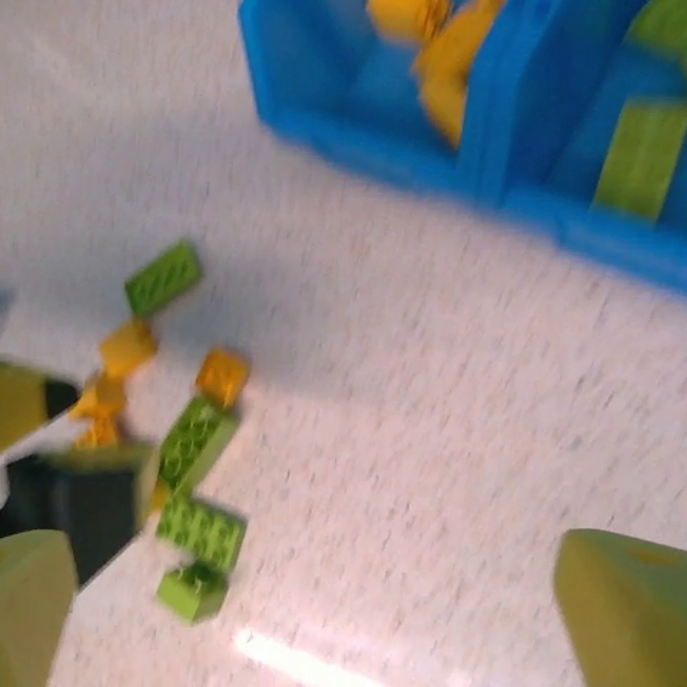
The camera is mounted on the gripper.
Q: Should the robot move its gripper left or right to get away from the light green lego @ <192, 590>?
A: Right.
Q: Is the small green brick @ <195, 525> within reach for the gripper fingertips if they can only go 20 centimeters in a straight line? Return a boolean.
A: False
